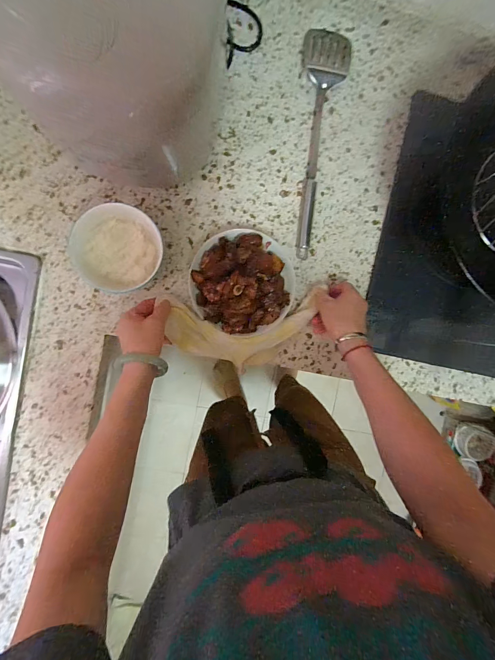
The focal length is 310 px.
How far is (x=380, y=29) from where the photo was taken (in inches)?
20.26

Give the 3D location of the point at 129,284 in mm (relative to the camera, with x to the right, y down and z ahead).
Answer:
(-177, -68, 464)

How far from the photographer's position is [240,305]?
46.0cm

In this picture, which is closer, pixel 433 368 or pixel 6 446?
pixel 6 446

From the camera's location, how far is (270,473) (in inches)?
16.63

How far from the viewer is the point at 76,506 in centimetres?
32.8

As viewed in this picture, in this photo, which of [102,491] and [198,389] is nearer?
[102,491]

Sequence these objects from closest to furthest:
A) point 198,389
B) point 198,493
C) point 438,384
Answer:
point 198,493 → point 438,384 → point 198,389

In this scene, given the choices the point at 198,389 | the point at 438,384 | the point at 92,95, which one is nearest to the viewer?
the point at 92,95

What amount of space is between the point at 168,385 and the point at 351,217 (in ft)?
3.376

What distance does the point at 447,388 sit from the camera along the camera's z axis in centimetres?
57.6

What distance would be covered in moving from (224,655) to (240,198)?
0.525m

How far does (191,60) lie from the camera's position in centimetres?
38.4

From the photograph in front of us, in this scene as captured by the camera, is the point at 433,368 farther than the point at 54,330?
Yes

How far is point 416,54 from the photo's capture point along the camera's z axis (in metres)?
0.520

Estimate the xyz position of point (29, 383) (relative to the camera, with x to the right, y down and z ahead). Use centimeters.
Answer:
(-34.6, 8.5, 49.2)

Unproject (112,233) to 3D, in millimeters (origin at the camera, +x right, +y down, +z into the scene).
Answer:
(-198, -141, 452)

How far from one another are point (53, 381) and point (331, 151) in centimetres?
59.4

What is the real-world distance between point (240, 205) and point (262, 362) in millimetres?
265

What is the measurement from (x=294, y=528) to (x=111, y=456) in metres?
0.215

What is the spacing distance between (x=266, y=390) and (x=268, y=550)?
3.793 feet

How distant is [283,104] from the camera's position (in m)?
0.506

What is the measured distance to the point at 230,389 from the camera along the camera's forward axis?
1.317 m
